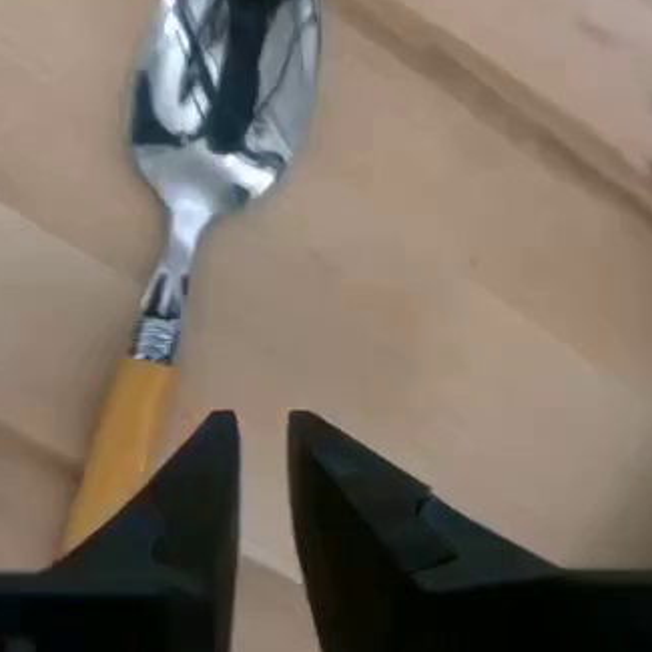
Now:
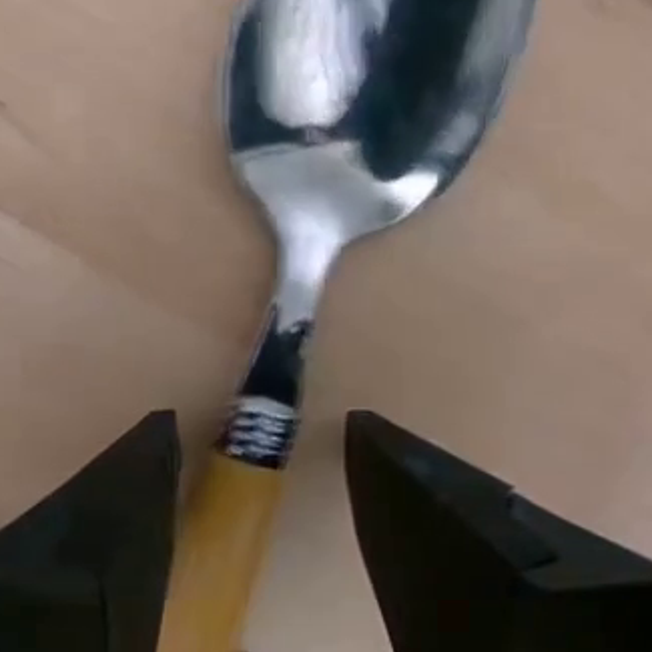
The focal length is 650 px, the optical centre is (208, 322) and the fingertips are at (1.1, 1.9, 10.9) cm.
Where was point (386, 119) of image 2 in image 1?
[237, 132]
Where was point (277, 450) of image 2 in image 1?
[169, 353]
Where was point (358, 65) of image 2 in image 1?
[213, 92]
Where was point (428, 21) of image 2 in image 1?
[255, 67]
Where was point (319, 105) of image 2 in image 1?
[191, 120]
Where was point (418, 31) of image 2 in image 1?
[253, 77]
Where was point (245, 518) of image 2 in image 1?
[148, 399]
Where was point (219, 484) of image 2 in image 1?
[130, 377]
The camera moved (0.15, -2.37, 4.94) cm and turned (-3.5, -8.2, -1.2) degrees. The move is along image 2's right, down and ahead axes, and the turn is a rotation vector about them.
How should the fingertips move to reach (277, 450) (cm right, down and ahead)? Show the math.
Same point in image 1: (169, 353)
Lens distortion: small
Corrected for the turn = (169, 353) rotated by (3.5, 8.2, 1.2) degrees = (262, 313)
Disparity in y = 313 - 450 = -137 px
Pixels from centre = 313 - 322 = -9 px
Depth = (focal length * move down - pixels from centre * move ahead) / disparity = (650 * (-2.37) - (-9) * 4.94) / (-137) = (-1540.5 - (-44.46)) / (-137) = -1496.04 / (-137) = 10.9 cm
Right of the camera = (x - centre x) * depth / focal length = (277 - 208) * 10.9 / 650 = 1.2 cm
Down from the camera = (y - centre y) * depth / focal length = (450 - 322) * 10.9 / 650 = 2.1 cm
Offset = (right, down, depth) - fingertips = (1.2, 2.1, 10.9) - (1.1, 1.9, 10.9) = (0.1, 0.2, 0.0) cm
Between the fingers? yes
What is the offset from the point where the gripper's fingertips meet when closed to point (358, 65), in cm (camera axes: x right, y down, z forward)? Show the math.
Same point in image 1: (213, 92)
Lens distortion: small
Corrected for the turn = (213, 92) rotated by (3.5, 8.2, 1.2) degrees = (314, 44)
Disparity in x = 314 - 358 = -44 px
Pixels from centre = 314 - 208 = 106 px
Depth = (focal length * move right - pixels from centre * move ahead) / disparity = (650 * 0.15 - 106 * 4.94) / (-44) = (97.5 - 523.64) / (-44) = -426.14 / (-44) = 9.7 cm
Right of the camera = (x - centre x) * depth / focal length = (358 - 208) * 9.7 / 650 = 2.2 cm
Down from the camera = (y - centre y) * depth / focal length = (65 - 322) * 9.7 / 650 = -3.8 cm
Offset = (right, down, depth) - fingertips = (2.2, -3.8, 9.7) - (1.1, 1.9, 10.9) = (1.1, -5.7, -1.2) cm
Between the fingers? no
